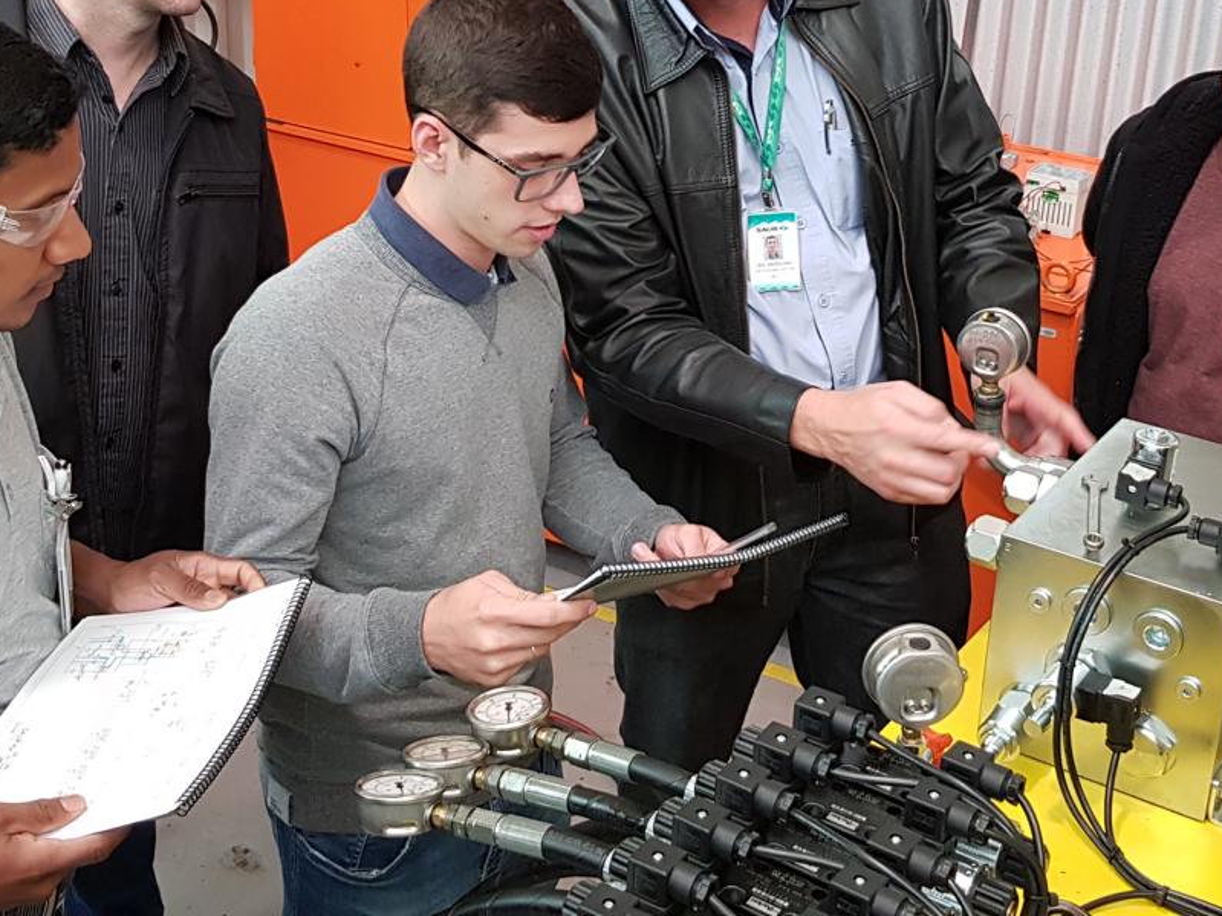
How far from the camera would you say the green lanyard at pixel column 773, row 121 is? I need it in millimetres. 2072
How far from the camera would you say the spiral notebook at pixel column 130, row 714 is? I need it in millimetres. 1515
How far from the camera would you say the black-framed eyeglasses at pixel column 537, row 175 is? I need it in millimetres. 1731
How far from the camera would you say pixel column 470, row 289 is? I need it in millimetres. 1751
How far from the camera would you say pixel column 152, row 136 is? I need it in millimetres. 2125
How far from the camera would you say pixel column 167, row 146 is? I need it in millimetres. 2130
